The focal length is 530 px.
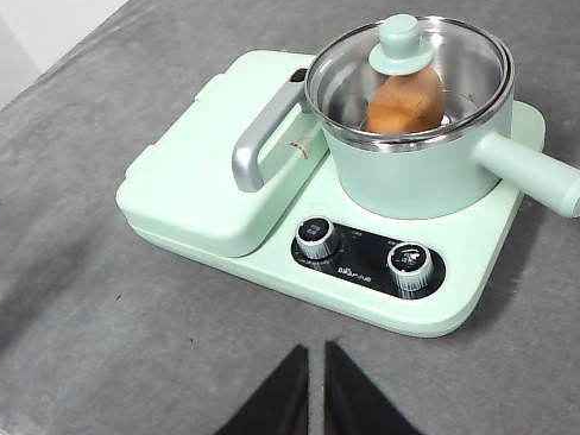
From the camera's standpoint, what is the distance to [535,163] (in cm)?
36.2

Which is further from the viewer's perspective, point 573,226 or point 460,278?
point 573,226

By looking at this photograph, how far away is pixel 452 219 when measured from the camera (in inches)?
17.10

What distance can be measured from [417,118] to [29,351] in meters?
0.441

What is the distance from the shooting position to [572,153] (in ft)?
1.673

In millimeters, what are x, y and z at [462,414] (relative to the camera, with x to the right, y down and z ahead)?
(127, 145, 386)

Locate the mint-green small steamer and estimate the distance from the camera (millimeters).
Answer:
(417, 151), 384 millimeters

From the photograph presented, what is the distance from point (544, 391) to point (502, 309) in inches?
2.86

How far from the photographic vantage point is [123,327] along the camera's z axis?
536mm

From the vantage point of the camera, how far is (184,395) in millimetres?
465

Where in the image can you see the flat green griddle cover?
(209,158)

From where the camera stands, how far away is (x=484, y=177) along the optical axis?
41.8 cm

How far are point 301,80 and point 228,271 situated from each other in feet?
0.623

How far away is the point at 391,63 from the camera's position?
41.4 centimetres

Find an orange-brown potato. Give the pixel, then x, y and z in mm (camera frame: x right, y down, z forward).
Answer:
(405,102), at (90, -89, 415)

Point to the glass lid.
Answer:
(410, 69)

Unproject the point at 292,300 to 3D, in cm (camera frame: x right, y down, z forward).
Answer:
(0.3, 7.7, 49.6)

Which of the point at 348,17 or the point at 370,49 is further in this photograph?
the point at 348,17

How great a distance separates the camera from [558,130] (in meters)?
0.534

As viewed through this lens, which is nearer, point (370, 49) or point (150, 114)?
point (370, 49)

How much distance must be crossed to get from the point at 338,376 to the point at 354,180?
1.148 feet
